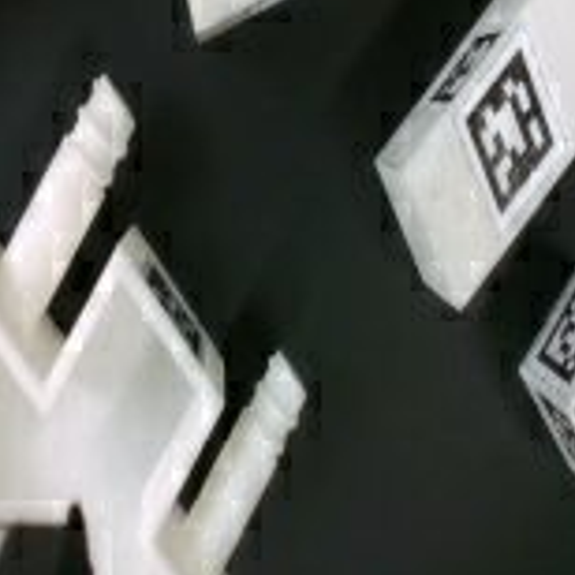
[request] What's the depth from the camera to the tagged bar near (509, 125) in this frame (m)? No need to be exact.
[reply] 0.17 metres
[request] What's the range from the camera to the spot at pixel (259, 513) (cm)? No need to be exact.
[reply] 21 centimetres
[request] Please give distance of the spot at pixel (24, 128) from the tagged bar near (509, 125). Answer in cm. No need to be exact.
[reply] 15 centimetres
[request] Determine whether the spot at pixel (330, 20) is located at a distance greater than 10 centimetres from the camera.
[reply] Yes
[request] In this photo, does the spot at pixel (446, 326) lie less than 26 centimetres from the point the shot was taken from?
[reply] Yes
